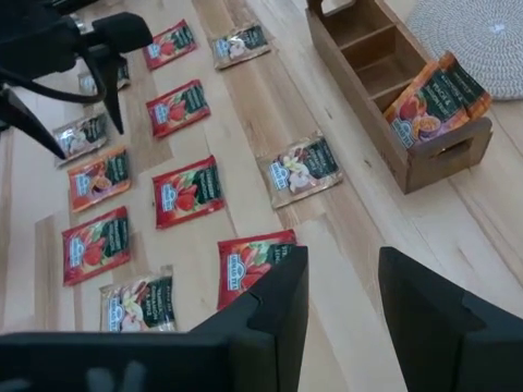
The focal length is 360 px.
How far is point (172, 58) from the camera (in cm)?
48.9
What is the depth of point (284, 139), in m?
0.389
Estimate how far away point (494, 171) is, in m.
0.324
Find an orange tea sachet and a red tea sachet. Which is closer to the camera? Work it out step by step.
Orange tea sachet: at (426, 112), depth ≈ 30.7 cm
Red tea sachet: at (95, 241), depth ≈ 37.3 cm
Comparison: 30.7 < 37.3
Answer: orange tea sachet
